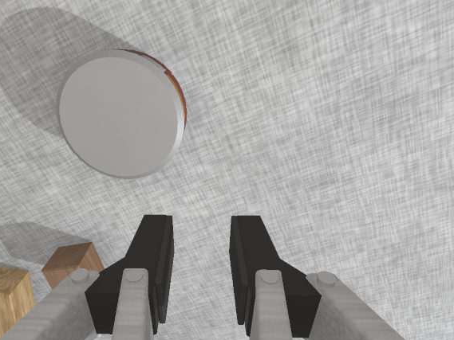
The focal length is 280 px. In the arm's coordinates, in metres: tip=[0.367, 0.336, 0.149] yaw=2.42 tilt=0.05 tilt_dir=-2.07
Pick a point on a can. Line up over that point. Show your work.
Can: pixel (121, 113)
Going straight down, the gripper lands at: (203, 141)
Offset right in the picture ≈ -0.052 m
Offset up in the picture ≈ 0.029 m
Picture right, in the arm's axes = (cos(yaw), sin(yaw)) = (cos(2.42), sin(2.42)) = (-0.751, 0.661)
Picture up, in the arm's axes = (-sin(yaw), cos(yaw)) = (-0.661, -0.751)
Move = offset right * picture right + offset up * picture up = -0.052 * (-0.751, 0.661) + 0.029 * (-0.661, -0.751) = (0.020, -0.056) m
Goal = tip + move = (0.367, 0.336) + (0.020, -0.056) = (0.387, 0.280) m
Length of the move = sqrt(0.020^2 + (-0.056)^2) = 0.059 m
Lined up before moving (within 0.02 m)? 0.059 >= 0.02, so no
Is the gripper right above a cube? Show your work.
Cube: pixel (71, 262)
Going straight down, the gripper lands at: (203, 141)
Offset right in the picture ≈ -0.114 m
Offset up in the picture ≈ -0.100 m
Picture right, in the arm's axes = (cos(yaw), sin(yaw)) = (cos(2.42), sin(2.42)) = (-0.751, 0.661)
Picture up, in the arm's axes = (-sin(yaw), cos(yaw)) = (-0.661, -0.751)
Move = offset right * picture right + offset up * picture up = -0.114 * (-0.751, 0.661) + (-0.100) * (-0.661, -0.751) = (0.152, 0.000) m
Goal = tip + move = (0.367, 0.336) + (0.152, 0.000) = (0.519, 0.336) m
Length of the move = sqrt(0.152^2 + 0.000^2) = 0.152 m
Lined up (within 0.02 m)? 0.152 >= 0.02, so no
